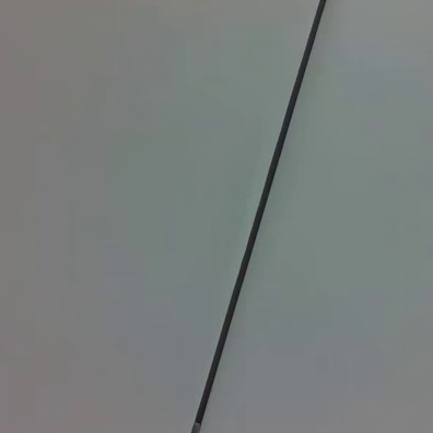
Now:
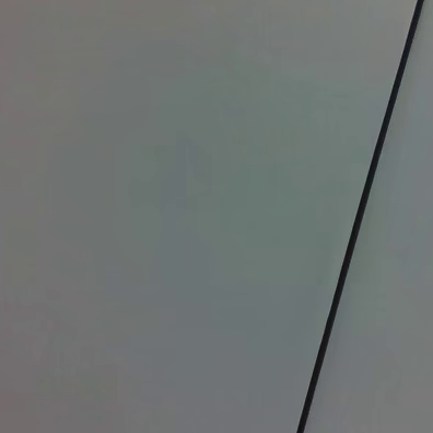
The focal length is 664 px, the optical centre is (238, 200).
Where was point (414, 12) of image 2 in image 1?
out of view
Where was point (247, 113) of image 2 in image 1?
[164, 60]
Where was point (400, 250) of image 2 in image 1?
[313, 195]
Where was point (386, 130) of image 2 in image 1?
[301, 79]
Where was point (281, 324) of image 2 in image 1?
[198, 266]
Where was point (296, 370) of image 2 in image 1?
[213, 310]
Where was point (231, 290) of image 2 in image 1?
[148, 233]
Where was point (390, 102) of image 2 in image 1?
[306, 51]
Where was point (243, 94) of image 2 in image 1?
[160, 41]
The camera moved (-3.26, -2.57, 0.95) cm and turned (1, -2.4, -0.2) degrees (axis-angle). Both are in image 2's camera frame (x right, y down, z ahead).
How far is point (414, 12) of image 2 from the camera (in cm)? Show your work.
In image 1: out of view, so can't triangulate
Estimated depth ≈ 41.4 cm
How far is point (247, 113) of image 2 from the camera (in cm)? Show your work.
In image 1: (164, 60)
Lens distortion: small
With the camera's turn undone = (164, 60) rotated by (-1, 2.4, 0.2) degrees = (193, 72)
Disparity in x = 193 - 247 = -54 px
Pixels from centre = 193 - 238 = -45 px
Depth = (focal length * move right - pixels from centre * move ahead) / disparity = (664 * (-3.26) - (-45) * 0.95) / (-54) = (-2164.64 - (-42.75)) / (-54) = -2121.89 / (-54) = 39.3 cm
